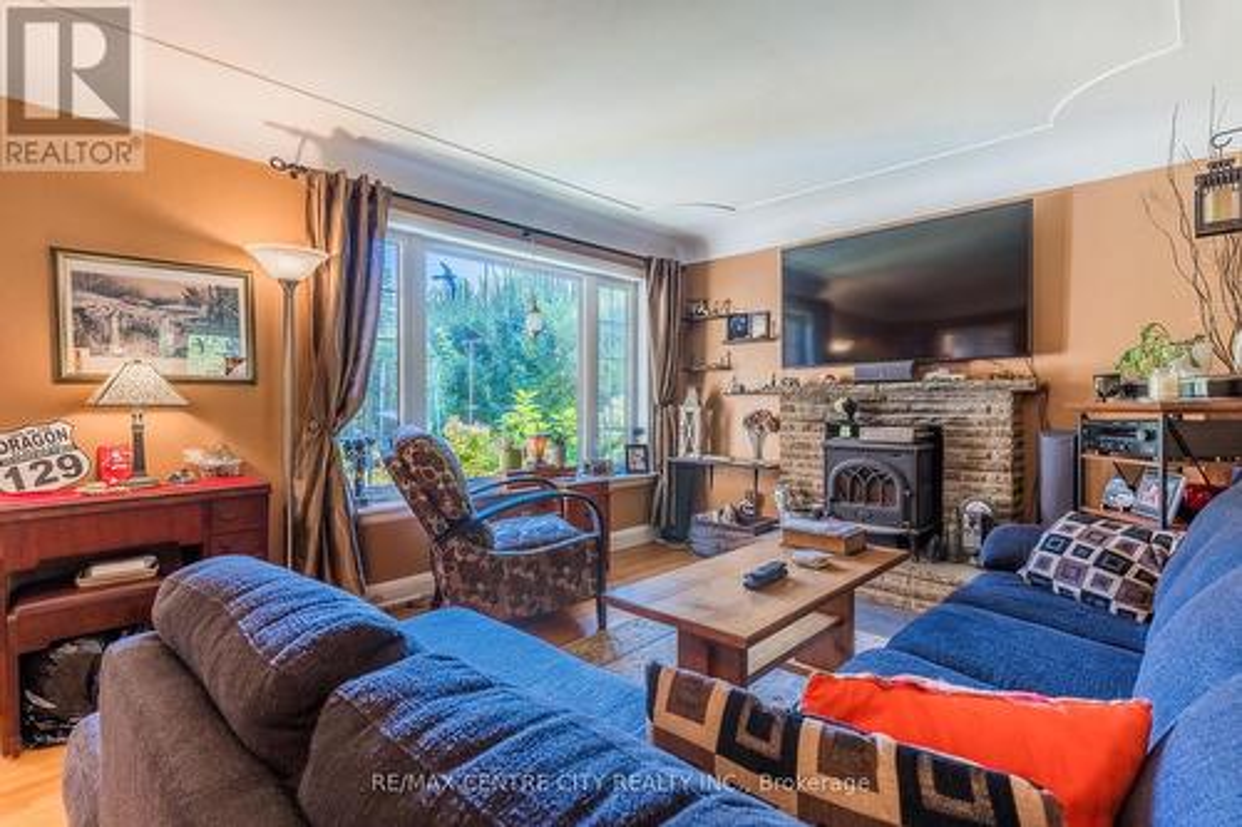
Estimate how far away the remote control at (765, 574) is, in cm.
206.6
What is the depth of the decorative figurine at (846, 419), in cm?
391.7
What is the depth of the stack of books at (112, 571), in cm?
217.5
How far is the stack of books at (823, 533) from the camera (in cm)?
249.8
